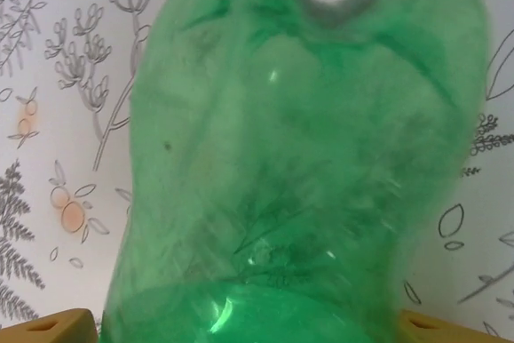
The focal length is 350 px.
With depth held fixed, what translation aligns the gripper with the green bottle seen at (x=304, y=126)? right by 2.0 cm; up by 4.7 cm
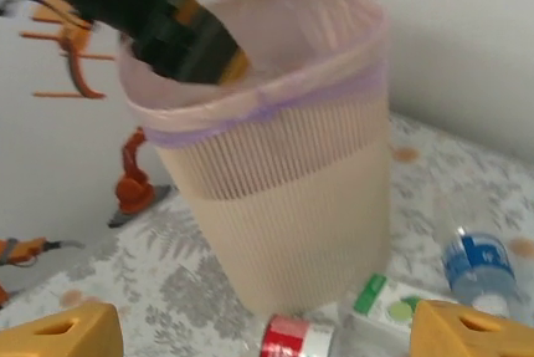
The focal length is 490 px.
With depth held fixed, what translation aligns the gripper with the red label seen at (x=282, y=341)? right by 1.7 cm; down by 29.4 cm
